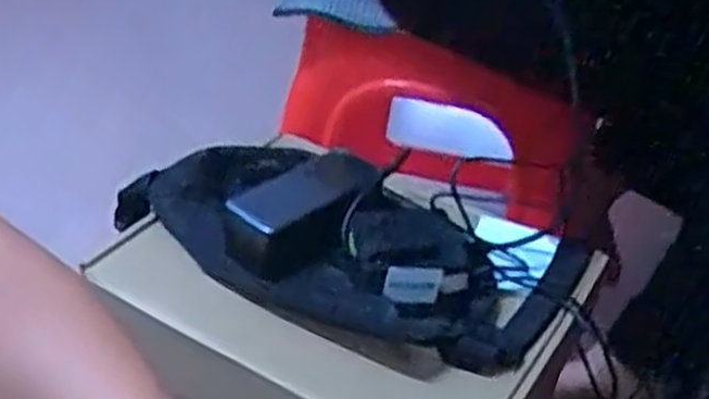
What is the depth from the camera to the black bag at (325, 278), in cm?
66.0
